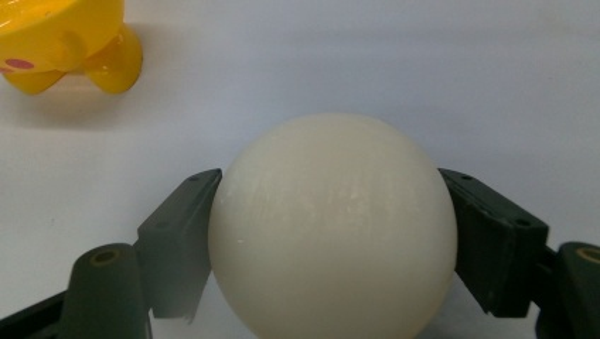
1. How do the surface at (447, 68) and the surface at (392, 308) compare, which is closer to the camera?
surface at (392, 308)
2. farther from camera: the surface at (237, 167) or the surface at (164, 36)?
surface at (164, 36)
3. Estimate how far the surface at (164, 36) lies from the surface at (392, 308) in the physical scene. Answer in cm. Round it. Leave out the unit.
20
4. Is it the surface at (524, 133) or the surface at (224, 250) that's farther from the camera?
surface at (524, 133)
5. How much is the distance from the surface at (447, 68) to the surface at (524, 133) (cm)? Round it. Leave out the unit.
4
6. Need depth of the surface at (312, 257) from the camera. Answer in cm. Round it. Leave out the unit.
6
